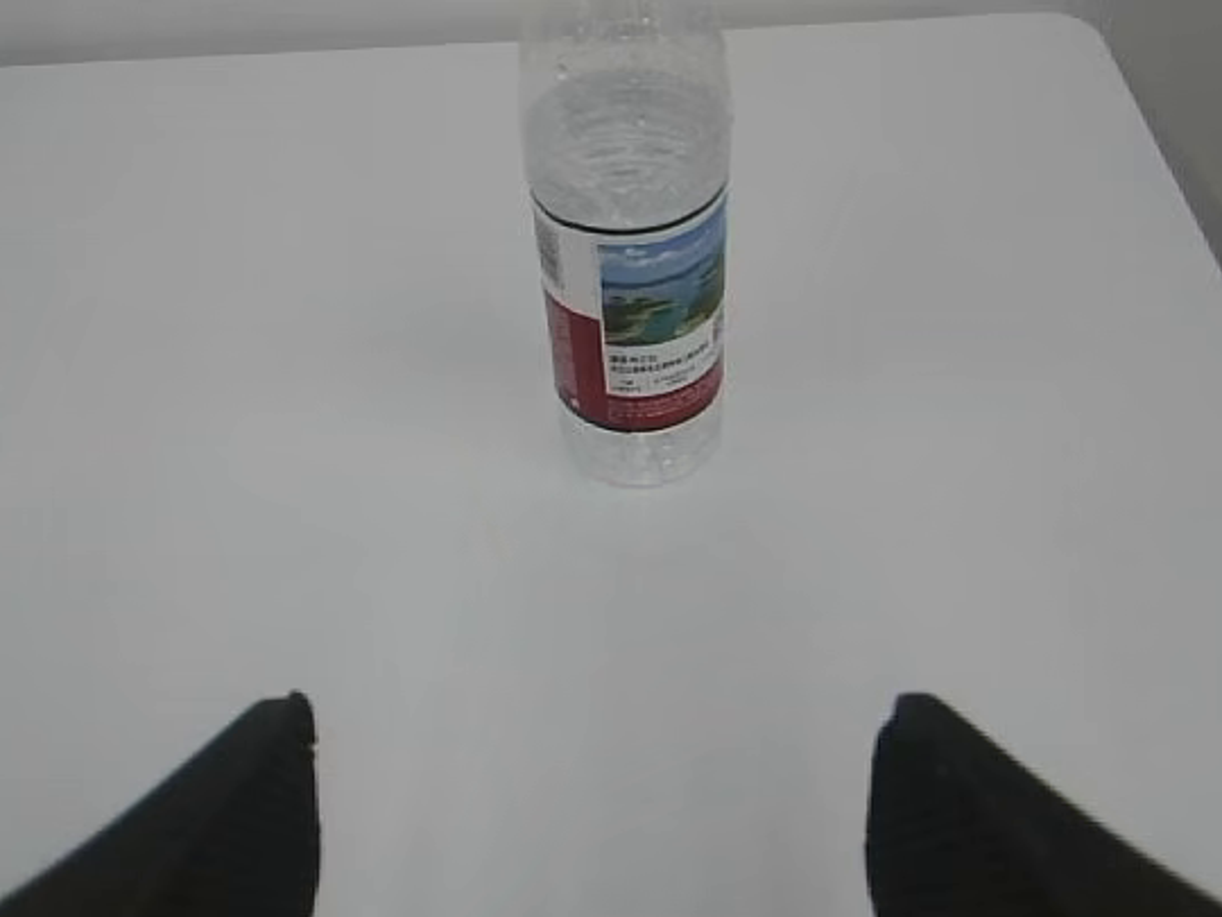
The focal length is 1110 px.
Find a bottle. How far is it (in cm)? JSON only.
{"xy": [623, 78], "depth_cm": 30.5}
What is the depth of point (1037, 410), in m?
0.436
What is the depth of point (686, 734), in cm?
35.9
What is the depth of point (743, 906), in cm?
32.4
